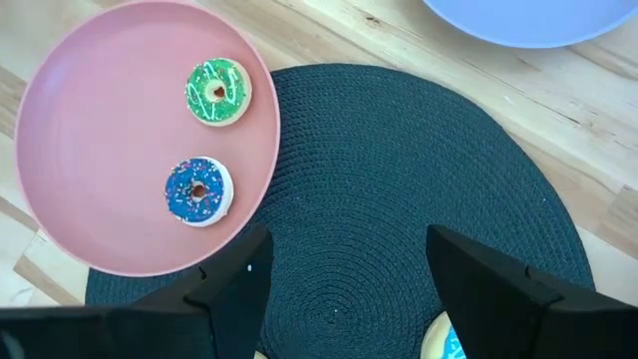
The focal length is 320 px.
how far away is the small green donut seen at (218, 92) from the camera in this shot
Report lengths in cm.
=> The depth is 23.1 cm.
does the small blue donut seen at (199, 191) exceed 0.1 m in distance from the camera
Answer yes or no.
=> yes
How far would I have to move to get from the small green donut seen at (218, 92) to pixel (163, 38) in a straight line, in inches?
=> That's roughly 2.8 in.
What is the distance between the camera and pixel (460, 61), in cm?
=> That's 24.7 cm.
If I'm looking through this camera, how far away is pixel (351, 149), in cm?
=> The depth is 24.7 cm.
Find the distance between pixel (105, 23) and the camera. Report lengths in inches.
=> I'd say 9.6 in.
